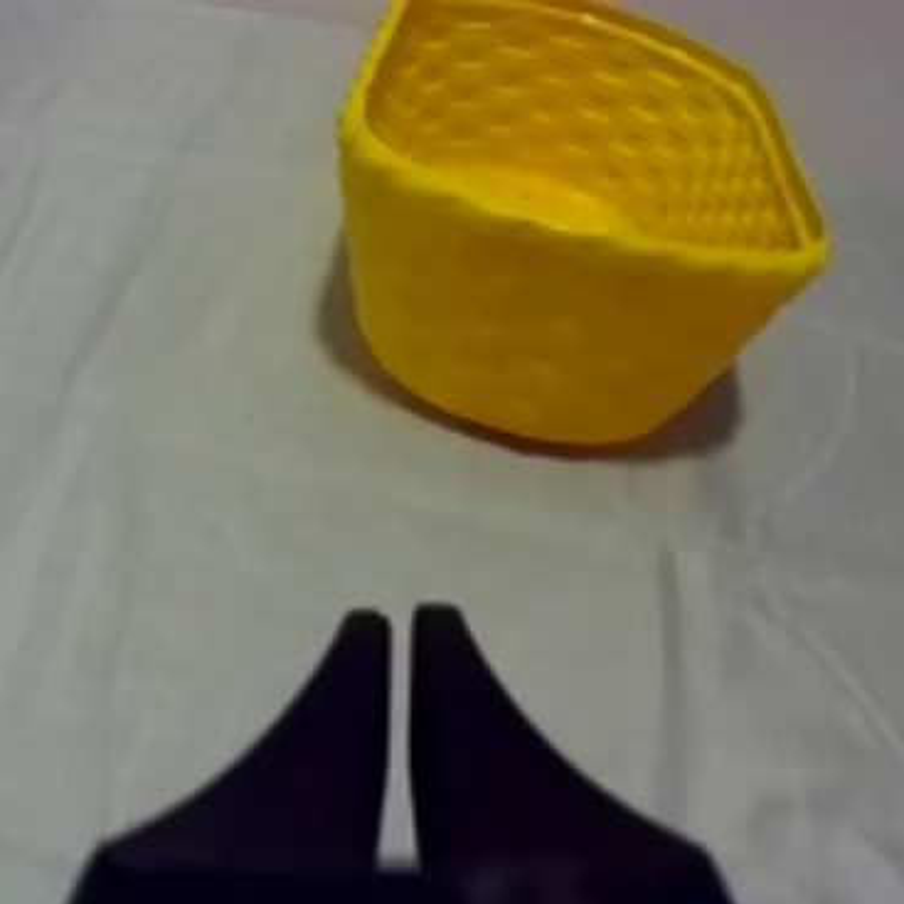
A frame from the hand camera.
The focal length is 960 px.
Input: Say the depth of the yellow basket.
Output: 0.476 metres
